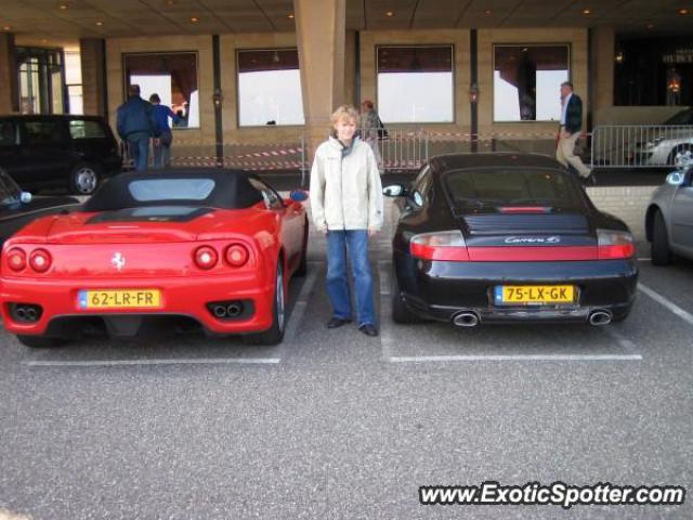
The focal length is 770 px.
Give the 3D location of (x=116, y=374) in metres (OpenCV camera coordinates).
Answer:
(-1.51, 0.75, 5.07)

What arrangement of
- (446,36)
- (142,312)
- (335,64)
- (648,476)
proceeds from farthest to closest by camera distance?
(446,36), (335,64), (142,312), (648,476)

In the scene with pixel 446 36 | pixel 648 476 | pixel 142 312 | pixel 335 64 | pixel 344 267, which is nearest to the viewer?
pixel 648 476

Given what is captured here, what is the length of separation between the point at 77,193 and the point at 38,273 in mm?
9509

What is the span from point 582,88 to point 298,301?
55.2 ft

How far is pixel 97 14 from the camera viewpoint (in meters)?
18.3

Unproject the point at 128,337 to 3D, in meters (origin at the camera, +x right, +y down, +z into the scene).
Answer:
(-1.42, 0.51, 5.05)

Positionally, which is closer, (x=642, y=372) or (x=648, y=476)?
(x=648, y=476)

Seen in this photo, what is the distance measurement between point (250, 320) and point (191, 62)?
18.4m

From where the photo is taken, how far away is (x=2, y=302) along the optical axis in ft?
16.9

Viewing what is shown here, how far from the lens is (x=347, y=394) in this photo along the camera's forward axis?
15.1 ft

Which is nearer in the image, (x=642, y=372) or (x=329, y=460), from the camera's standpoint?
(x=329, y=460)

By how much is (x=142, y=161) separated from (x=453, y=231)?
29.8 ft

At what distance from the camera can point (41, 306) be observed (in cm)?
502

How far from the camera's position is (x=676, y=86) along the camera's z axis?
25781 mm

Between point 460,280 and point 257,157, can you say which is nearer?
point 460,280

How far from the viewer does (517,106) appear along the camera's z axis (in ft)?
71.7

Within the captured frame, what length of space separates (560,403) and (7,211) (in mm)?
4995

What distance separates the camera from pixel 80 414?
4.35 m

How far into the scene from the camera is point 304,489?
11.1 feet

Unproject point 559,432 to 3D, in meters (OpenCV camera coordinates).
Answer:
(1.09, 0.88, 3.96)

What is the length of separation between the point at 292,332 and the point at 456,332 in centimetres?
127

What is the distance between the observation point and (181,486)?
341 cm
